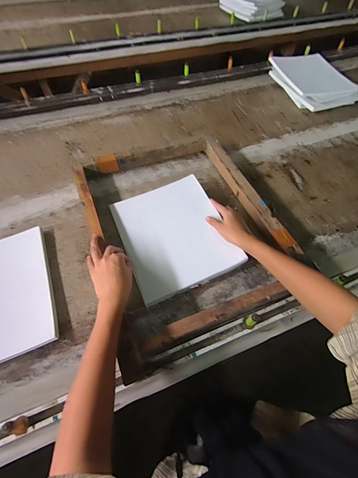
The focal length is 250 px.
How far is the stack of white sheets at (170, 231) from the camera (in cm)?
57.0
